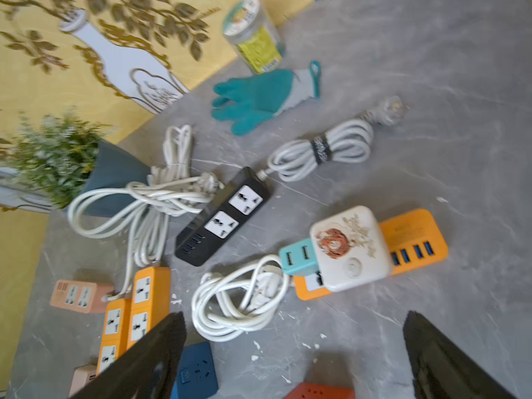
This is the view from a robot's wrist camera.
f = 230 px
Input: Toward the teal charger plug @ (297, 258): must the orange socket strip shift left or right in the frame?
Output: Left
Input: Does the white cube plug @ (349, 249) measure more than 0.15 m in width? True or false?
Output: False
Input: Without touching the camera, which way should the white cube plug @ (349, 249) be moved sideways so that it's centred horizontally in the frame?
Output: Left
